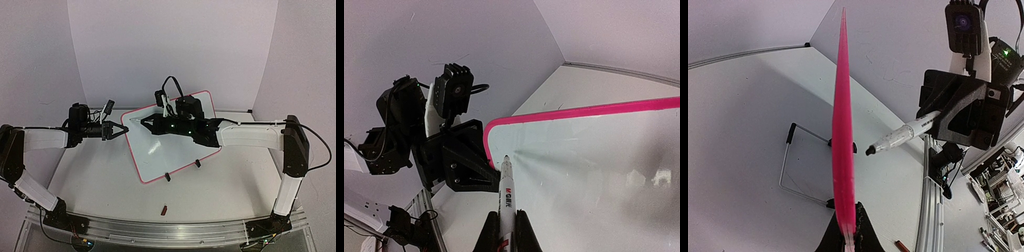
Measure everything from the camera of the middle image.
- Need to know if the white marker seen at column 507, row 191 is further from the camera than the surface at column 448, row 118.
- No.
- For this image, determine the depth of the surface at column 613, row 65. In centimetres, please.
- 51.2 cm.
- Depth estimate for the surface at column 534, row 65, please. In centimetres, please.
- 64.3 cm.
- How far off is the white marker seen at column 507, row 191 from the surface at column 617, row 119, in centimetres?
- 7.5 cm.
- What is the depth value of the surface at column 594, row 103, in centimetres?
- 45.3 cm.
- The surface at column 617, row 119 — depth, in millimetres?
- 88 mm.
